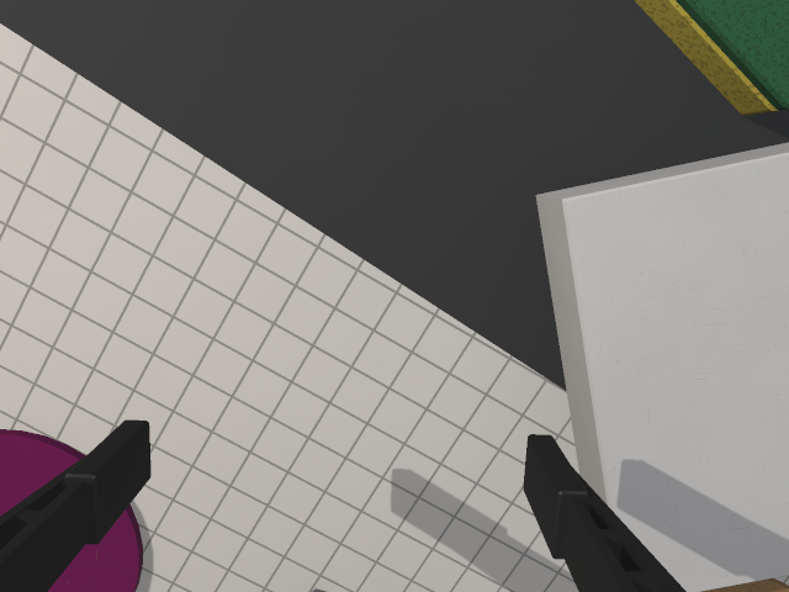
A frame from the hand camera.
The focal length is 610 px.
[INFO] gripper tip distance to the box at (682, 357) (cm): 10.9
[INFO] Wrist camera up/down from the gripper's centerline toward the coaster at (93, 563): down
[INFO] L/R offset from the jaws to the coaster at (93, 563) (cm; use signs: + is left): +10.0
